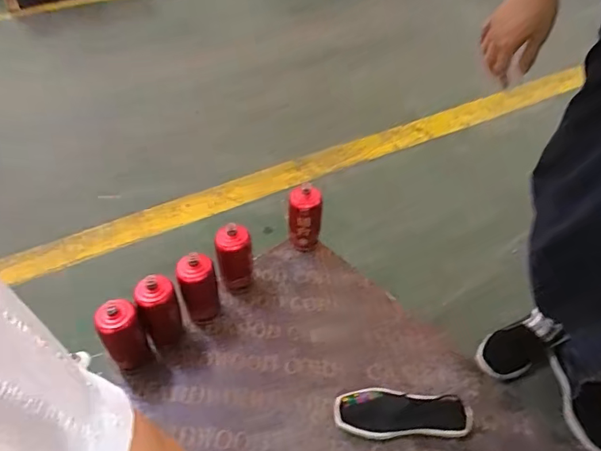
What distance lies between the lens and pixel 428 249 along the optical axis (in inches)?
52.00

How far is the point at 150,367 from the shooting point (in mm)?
893

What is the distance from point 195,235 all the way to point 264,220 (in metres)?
0.202

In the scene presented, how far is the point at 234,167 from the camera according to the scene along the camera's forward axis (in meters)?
1.759

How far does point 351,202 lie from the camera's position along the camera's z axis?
136.2cm

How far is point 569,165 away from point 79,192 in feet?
4.165

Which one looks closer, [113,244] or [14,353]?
[14,353]

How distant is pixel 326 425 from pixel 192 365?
0.953 feet

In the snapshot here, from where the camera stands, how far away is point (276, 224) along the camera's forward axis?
1.284 m

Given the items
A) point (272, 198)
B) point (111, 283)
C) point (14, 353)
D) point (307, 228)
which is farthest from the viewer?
point (272, 198)

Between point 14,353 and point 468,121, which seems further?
point 468,121

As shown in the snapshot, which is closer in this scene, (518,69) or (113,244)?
(518,69)

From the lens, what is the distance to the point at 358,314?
1021 mm

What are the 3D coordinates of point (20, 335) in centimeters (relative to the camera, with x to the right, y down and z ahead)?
(-12.2, 4.8, 19.1)

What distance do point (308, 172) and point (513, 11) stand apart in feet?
2.897

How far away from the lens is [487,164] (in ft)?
4.753

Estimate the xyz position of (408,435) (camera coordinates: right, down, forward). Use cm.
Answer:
(19.2, 37.8, 84.5)

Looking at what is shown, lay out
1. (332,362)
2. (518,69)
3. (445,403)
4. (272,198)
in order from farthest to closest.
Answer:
(272,198) > (332,362) > (445,403) > (518,69)

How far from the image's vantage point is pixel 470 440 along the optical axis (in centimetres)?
84.7

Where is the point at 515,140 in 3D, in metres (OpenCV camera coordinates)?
(0.646, -0.257, 1.446)

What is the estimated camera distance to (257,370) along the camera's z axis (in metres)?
0.929

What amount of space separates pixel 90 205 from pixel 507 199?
50.24 inches

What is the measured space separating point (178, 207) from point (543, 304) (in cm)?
94.9
